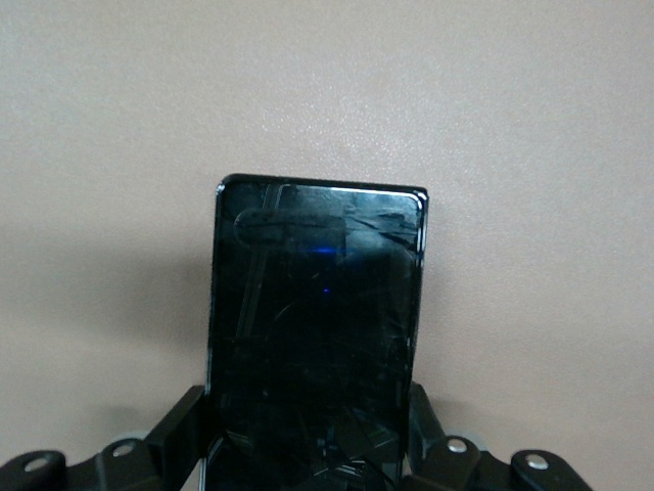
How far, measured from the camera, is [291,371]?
0.442 feet

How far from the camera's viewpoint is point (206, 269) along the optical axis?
0.471 feet

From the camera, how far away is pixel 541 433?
5.98 inches

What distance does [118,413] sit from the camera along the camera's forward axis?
0.480 ft

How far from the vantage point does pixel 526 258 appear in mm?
147

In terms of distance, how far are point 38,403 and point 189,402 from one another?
5.9 cm

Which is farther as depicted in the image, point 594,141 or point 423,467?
point 594,141

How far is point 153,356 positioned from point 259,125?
9.2 cm

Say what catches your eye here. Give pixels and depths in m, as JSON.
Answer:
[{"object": "slim black phone", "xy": [316, 338], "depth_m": 0.134}]

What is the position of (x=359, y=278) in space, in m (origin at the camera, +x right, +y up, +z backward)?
(0.010, -0.010, -0.133)

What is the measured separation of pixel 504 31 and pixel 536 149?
1.72 inches

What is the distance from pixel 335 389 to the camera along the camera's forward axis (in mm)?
135

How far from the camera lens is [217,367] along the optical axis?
13.6 centimetres

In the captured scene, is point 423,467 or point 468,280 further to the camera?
point 468,280

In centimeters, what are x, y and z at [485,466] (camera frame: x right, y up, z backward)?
(4.1, -5.8, -10.5)

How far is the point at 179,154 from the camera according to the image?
5.51 inches

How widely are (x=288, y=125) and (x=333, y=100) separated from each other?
1.8 cm
